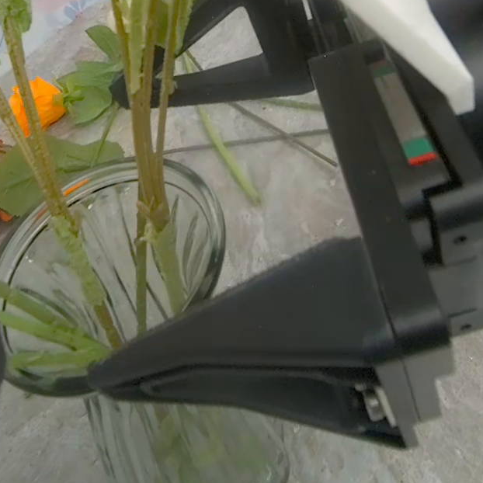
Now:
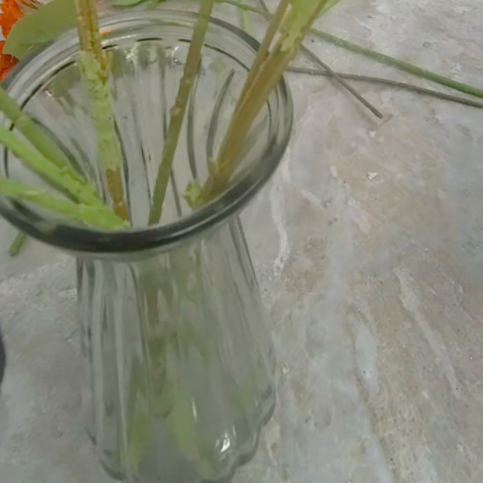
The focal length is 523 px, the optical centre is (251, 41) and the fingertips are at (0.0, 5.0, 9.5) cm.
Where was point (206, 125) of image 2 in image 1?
[167, 239]
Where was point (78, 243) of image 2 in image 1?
[78, 389]
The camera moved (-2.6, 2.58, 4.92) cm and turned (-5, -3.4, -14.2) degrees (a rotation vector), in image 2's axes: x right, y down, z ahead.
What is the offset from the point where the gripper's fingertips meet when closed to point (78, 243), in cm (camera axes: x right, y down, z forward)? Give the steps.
Same point in image 1: (78, 389)
Lens distortion: small, but non-square pixels can throw off triangulation
Depth: about 13.2 cm
Right of the camera: about -4.4 cm
Down from the camera: about 4.8 cm
From the fingertips = (right, down, depth) - fingertips = (-4.4, 4.8, 13.2) - (0.0, 5.0, 9.5) = (-4.4, -0.2, 3.7) cm
Between the fingers? no
